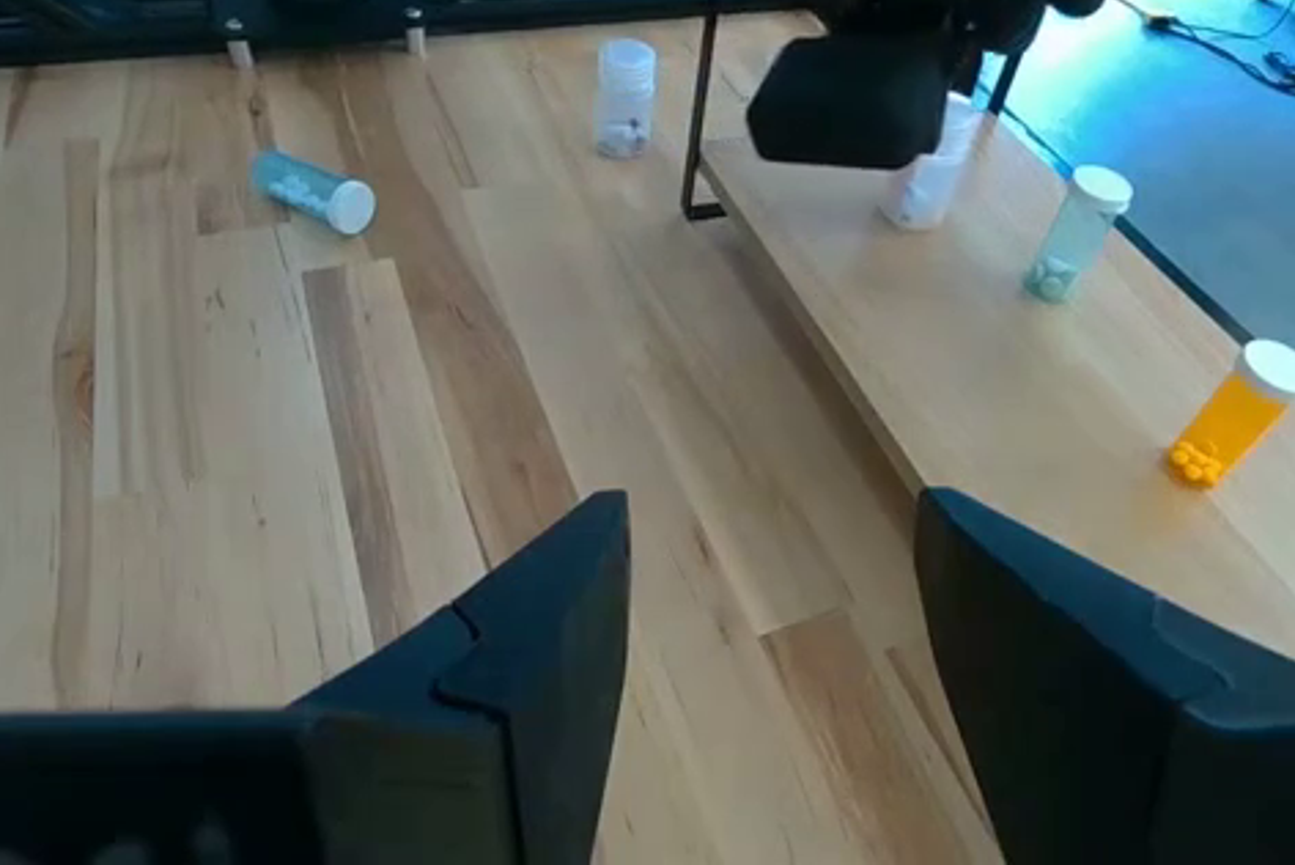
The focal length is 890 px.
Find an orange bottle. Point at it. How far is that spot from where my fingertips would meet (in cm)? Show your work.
Where the fingertips would meet: pixel (789, 524), depth ≈ 10.9 cm
Orange bottle: pixel (1274, 380), depth ≈ 31.2 cm
Forward = object depth - fingertip depth = 31.2 - 10.9 = 20.3 cm
Right of the fingertips ≈ 19.1 cm
Down from the fingertips ≈ -1.6 cm
Straight-line distance = √(forward² + right² + down²) = √(20.3² + 19.1² + (-1.6)²) = 27.9 cm
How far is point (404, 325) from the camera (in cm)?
42.0
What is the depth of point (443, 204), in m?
0.486
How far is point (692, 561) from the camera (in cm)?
35.6
